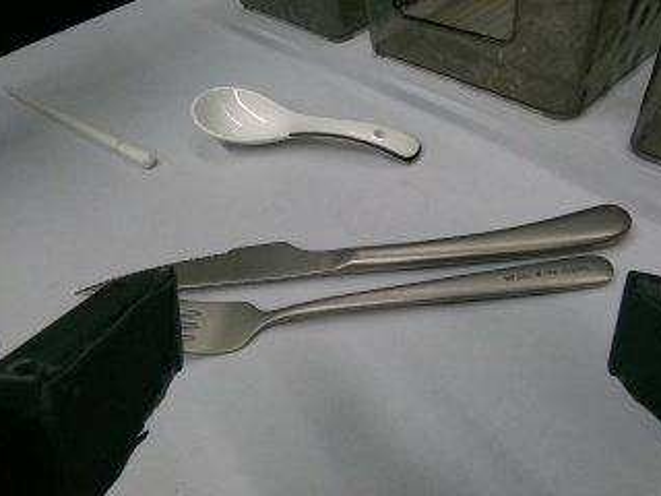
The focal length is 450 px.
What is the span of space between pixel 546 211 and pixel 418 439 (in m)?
0.10

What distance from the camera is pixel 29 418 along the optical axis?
0.06 meters

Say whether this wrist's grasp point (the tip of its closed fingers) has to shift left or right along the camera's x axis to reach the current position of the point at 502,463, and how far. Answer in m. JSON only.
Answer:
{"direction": "right", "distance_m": 0.036}

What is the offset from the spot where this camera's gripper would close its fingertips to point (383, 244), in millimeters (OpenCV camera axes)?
(8, -8, 73)

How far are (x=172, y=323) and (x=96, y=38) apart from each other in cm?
47.4

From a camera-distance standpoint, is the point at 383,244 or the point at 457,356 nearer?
the point at 457,356

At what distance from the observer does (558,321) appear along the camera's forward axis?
14.8 centimetres

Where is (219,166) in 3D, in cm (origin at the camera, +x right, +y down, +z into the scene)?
(-6.2, -4.6, 25.4)

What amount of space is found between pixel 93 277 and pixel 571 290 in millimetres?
207

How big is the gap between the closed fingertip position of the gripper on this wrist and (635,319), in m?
0.05

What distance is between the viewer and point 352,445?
0.455ft

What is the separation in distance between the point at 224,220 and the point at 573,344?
160 millimetres

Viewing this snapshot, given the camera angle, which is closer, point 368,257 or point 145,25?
point 368,257

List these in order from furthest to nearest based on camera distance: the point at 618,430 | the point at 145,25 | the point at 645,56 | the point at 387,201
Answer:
the point at 145,25
the point at 645,56
the point at 387,201
the point at 618,430

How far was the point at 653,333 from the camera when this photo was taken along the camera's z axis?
75 millimetres

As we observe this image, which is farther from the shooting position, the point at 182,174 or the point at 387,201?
the point at 182,174

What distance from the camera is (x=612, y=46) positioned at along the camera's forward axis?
199 mm

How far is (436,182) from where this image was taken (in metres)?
0.20

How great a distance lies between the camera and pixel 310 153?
0.24 meters

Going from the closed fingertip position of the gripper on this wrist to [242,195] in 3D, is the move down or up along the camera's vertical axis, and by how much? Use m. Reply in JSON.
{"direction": "up", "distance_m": 0.034}

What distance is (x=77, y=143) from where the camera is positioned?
312mm

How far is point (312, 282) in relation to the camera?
18.5 cm

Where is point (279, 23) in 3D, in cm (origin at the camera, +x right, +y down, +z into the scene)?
(-4.1, -18.4, 37.0)

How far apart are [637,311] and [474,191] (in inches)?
4.89

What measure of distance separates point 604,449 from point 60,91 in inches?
17.23

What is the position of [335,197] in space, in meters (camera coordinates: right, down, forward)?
(0.003, -0.024, 0.215)

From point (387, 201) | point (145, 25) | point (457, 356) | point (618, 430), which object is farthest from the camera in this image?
point (145, 25)
